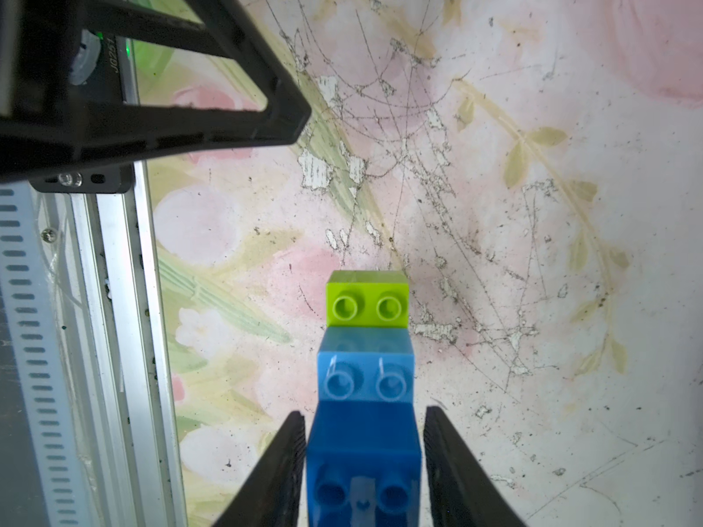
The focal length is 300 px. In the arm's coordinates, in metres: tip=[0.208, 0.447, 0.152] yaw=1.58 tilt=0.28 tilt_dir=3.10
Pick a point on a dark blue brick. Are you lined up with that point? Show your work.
Dark blue brick: pixel (364, 447)
Where the gripper would land: (363, 426)
Gap right in the image ≈ 0.000 m
Gap up in the image ≈ 0.005 m (measured parallel to the ground, though from here the point appears below the landing spot)
Image right, in the arm's axes = (cos(yaw), sin(yaw)) = (cos(1.58), sin(1.58)) = (-0.009, 1.000)
Image up, in the arm's axes = (-sin(yaw), cos(yaw)) = (-1.000, -0.009)
Move = gap right × image right + gap up × image up = 0.000 × (-0.009, 1.000) + 0.005 × (-1.000, -0.009) = (-0.005, 0.000) m
Goal = tip + move = (0.208, 0.447) + (-0.005, 0.000) = (0.203, 0.447) m
Distance to move = √((-0.005)² + 0.000²) = 0.005 m
Lined up (within 0.02 m)? 0.005 < 0.02, so yes
